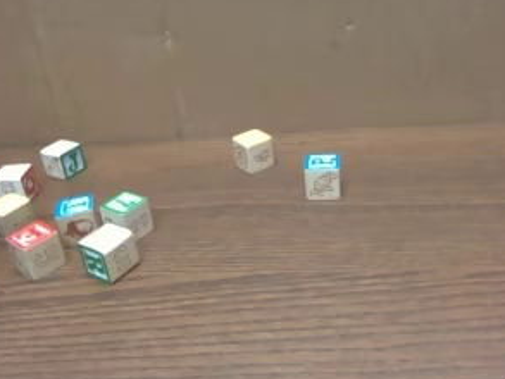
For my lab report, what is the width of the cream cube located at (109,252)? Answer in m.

0.044 m

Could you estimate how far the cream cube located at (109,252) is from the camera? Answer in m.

0.407 m

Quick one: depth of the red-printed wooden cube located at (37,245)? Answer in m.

0.426 m

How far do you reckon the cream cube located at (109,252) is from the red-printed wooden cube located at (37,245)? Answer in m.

0.063 m

